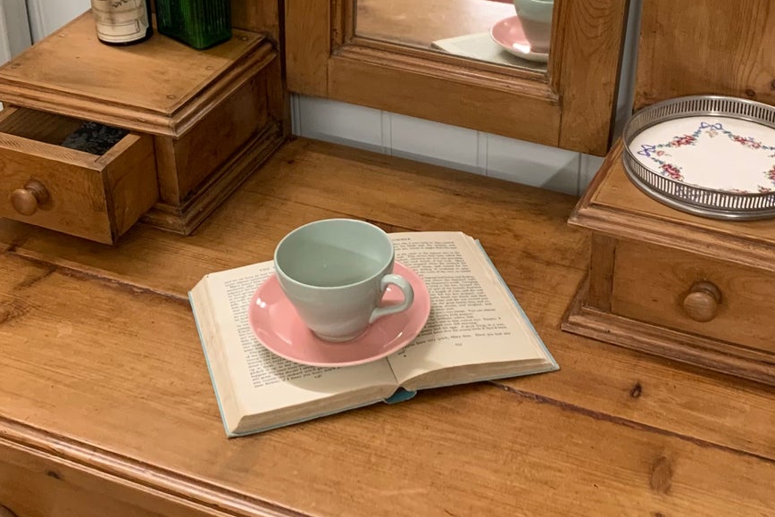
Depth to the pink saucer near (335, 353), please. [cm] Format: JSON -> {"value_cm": 147}
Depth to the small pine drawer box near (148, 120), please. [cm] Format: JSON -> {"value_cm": 160}
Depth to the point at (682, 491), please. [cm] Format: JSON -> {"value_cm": 138}
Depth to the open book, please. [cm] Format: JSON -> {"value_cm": 146}
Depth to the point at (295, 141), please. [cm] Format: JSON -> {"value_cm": 180}
